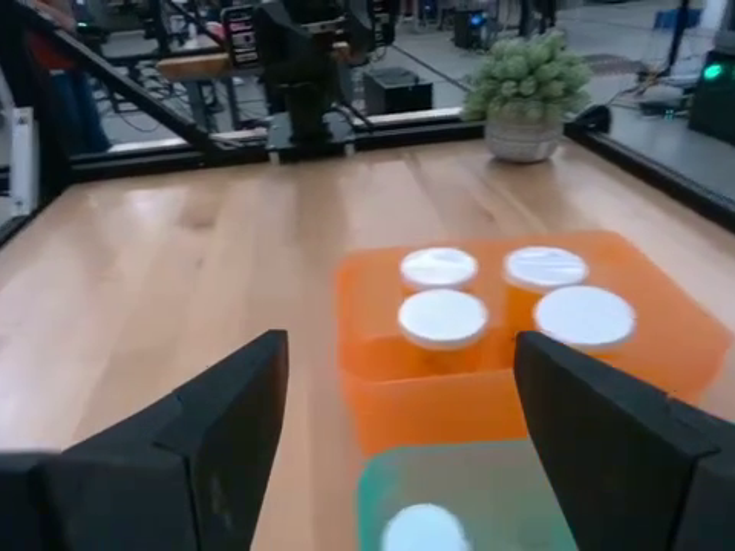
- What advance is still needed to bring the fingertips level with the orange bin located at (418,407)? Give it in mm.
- approx. 93 mm
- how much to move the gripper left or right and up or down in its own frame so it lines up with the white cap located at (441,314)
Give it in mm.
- 35 mm to the right; 53 mm down
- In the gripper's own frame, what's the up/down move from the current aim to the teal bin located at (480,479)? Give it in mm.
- 76 mm down
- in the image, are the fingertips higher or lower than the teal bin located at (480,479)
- higher
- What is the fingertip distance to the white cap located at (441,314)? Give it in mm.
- approx. 151 mm
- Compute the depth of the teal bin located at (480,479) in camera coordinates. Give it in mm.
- approx. 179 mm
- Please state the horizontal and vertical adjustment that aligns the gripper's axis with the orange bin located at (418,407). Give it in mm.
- 19 mm to the right; 78 mm down
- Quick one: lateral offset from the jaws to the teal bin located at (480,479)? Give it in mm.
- 35 mm to the right
